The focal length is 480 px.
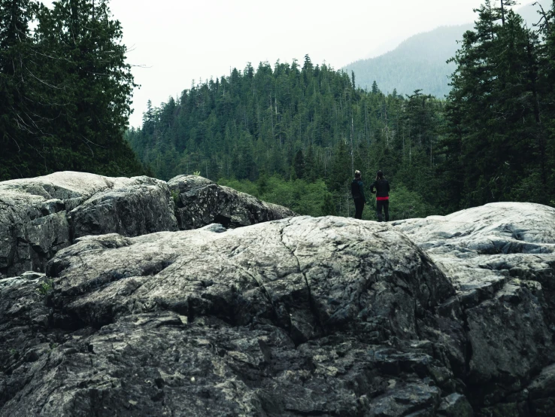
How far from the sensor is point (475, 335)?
8.20 metres

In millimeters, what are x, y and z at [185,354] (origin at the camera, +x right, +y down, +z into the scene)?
(-1277, 2027, 6633)

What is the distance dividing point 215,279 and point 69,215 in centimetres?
733

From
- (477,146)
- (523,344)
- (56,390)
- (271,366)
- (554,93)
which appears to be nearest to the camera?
(56,390)

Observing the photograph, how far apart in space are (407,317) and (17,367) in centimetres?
600

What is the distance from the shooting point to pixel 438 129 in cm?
4922

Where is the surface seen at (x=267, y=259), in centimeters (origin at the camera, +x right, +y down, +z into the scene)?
(-18, 90, 852)

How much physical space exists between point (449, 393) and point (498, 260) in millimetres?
3515

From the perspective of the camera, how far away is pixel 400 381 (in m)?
7.04

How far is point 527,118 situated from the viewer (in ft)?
107

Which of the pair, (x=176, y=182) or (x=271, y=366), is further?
(x=176, y=182)

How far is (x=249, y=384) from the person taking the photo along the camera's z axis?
6.55 m

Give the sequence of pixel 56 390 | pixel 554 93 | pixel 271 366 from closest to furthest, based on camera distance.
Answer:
pixel 56 390
pixel 271 366
pixel 554 93

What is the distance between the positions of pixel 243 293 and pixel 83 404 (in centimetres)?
293

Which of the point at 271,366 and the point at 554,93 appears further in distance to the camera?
the point at 554,93

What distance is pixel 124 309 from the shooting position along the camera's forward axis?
24.8ft

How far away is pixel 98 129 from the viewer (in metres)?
34.0

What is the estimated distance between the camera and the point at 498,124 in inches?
1329

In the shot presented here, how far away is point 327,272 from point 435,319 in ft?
6.70

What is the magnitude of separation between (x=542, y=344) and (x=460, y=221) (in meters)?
4.29

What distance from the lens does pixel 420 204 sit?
65875 mm

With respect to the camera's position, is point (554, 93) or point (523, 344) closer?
point (523, 344)

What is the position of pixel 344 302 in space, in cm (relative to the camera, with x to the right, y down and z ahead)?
(108, 151, 771)
